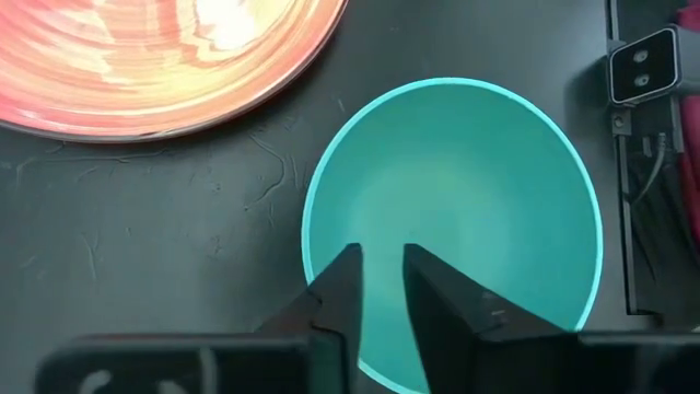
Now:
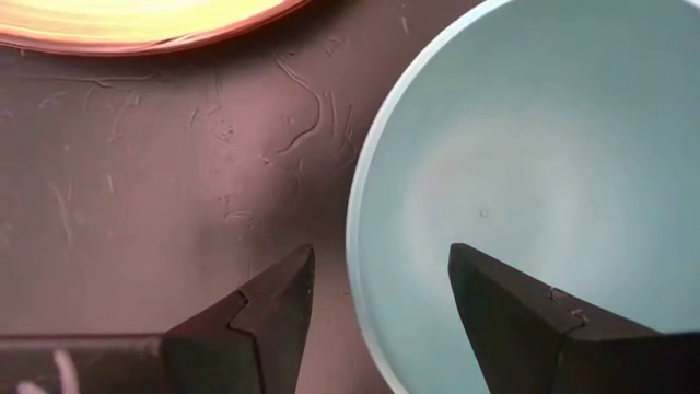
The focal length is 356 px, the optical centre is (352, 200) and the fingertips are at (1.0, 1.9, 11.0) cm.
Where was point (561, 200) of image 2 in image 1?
[462, 220]
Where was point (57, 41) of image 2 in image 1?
[93, 134]
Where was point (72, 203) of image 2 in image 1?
[97, 249]
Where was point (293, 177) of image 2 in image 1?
[267, 219]
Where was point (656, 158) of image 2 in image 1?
[512, 185]
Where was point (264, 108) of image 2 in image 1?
[242, 170]
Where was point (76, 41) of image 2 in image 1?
[109, 133]
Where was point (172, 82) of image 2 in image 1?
[175, 155]
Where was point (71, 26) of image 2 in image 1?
[105, 124]
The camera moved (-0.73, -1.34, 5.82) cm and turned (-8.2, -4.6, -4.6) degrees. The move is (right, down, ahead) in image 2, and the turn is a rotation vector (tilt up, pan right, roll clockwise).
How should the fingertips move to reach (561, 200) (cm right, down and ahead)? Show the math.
Same point in image 1: (462, 220)
Lens distortion: small
With the camera's turn undone = (462, 220) rotated by (8.2, 4.6, 4.6) degrees = (494, 179)
Disparity in x = 494 − 561 = -67 px
Pixels from centre = 494 − 352 = 142 px
Depth = (focal length × move right − pixels from centre × move ahead) ÷ disparity = (356 × (-0.73) − 142 × 5.82) ÷ (-67) = (-259.88 − 826.44) ÷ (-67) = -1086.32 ÷ (-67) = 16.2 cm
Right of the camera = (x − centre x) × depth ÷ focal length = (561 − 352) × 16.2 ÷ 356 = 9.5 cm
Down from the camera = (y − centre y) × depth ÷ focal length = (200 − 200) × 16.2 ÷ 356 = 0.0 cm
Offset = (right, down, depth) − fingertips = (9.5, 0.0, 16.2) − (1.0, 1.9, 11.0) = (8.5, -1.9, 5.2) cm
Between the fingers? no
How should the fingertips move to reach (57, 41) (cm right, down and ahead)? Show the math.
Same point in image 1: (93, 134)
Lens distortion: small
With the camera's turn undone = (93, 134) rotated by (8.2, 4.6, 4.6) degrees = (133, 65)
Disparity in x = 133 − 57 = 76 px
Pixels from centre = 133 − 352 = -219 px
Depth = (focal length × move right − pixels from centre × move ahead) ÷ disparity = (356 × (-0.73) − (-219) × 5.82) ÷ 76 = (-259.88 − (-1274.58)) ÷ 76 = 1014.7 ÷ 76 = 13.4 cm
Right of the camera ≈ -11.3 cm
Down from the camera ≈ -6.0 cm
Offset = (right, down, depth) − fingertips = (-11.3, -6.0, 13.4) − (1.0, 1.9, 11.0) = (-12.3, -7.9, 2.4) cm
Between the fingers? no
